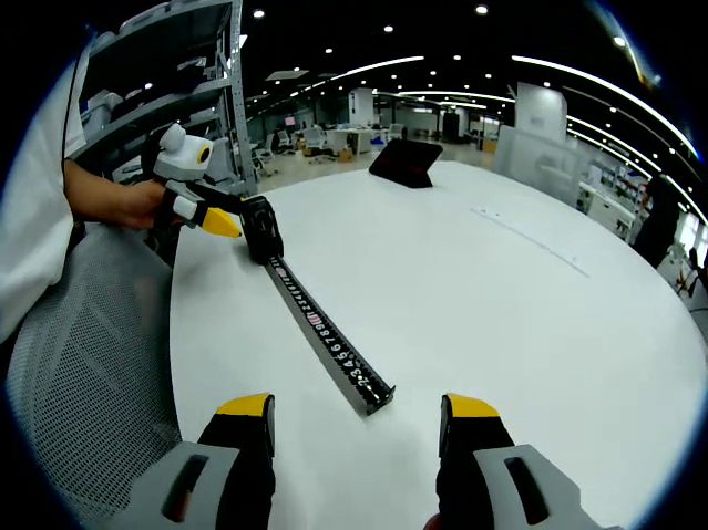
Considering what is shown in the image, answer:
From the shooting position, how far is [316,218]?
1.356ft

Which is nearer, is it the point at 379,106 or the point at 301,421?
the point at 301,421

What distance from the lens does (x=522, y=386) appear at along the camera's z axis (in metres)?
0.144

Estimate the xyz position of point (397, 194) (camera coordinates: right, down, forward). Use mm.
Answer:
(94, -156, 493)

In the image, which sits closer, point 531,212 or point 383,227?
point 383,227

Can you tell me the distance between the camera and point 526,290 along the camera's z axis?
0.775 ft

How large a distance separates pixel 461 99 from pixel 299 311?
679.3cm

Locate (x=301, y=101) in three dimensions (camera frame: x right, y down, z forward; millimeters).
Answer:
(-1359, -4298, 4928)

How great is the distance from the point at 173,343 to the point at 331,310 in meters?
0.191

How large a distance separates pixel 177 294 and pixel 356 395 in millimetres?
291

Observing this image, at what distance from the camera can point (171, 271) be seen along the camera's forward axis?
34.4 centimetres

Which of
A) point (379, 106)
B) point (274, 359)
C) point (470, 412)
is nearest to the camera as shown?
point (470, 412)

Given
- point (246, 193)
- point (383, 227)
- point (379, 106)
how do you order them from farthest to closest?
point (379, 106)
point (246, 193)
point (383, 227)

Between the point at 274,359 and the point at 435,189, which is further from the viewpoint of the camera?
the point at 435,189

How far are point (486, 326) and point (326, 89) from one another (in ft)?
21.760

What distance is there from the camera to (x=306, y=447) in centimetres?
12.5

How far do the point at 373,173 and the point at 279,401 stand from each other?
674 millimetres

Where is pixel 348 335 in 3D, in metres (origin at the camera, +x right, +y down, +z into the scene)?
(-0.005, 0.064, 0.206)

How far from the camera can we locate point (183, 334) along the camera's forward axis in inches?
8.13

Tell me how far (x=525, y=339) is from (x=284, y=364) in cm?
23.5

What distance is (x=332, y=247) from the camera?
0.325 metres

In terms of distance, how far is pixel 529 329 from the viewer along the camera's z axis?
191 mm

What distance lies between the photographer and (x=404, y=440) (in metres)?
0.127
